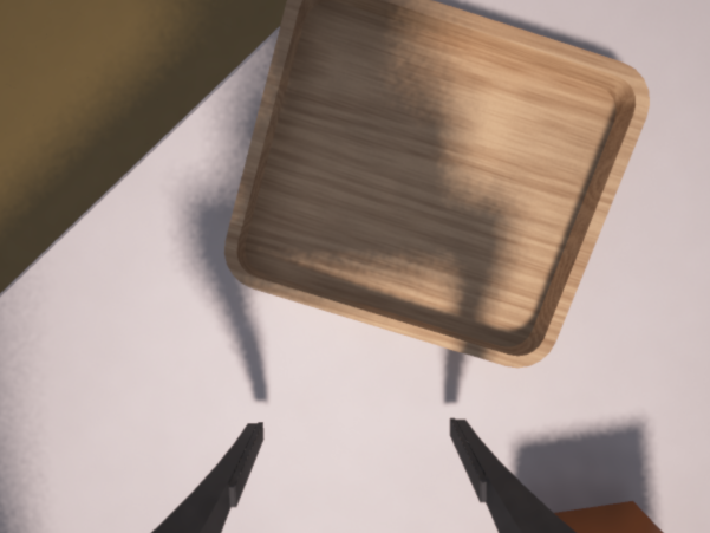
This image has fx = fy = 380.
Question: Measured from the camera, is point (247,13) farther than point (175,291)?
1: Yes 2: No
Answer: 1

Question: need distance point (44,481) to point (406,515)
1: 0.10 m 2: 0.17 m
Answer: 2

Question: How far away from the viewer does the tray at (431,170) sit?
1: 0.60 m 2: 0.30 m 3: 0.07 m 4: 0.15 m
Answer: 4

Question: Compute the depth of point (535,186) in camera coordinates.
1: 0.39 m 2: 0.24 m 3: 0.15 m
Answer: 3

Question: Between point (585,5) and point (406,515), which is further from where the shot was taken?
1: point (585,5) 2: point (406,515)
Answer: 2

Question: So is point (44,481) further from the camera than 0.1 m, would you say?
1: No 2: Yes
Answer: 2

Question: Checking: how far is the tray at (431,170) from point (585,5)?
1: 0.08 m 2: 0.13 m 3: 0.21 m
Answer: 1

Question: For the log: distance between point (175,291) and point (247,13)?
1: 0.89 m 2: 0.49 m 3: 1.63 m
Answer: 1

